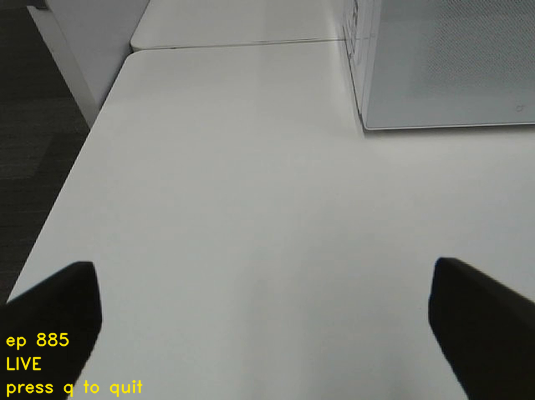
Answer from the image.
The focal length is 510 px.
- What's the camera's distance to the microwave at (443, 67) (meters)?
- 0.360 m.
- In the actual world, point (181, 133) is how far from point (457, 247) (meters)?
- 0.237 m.
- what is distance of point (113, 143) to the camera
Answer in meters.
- 0.424 m.
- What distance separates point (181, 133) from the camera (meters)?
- 0.428 m.
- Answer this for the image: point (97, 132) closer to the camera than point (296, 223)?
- Nope.
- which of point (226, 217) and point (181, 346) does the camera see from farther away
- Point (226, 217).
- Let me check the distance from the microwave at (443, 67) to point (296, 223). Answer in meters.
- 0.152 m.
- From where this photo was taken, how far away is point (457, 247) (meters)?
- 0.323 m.
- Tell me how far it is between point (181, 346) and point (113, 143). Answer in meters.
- 0.207 m.
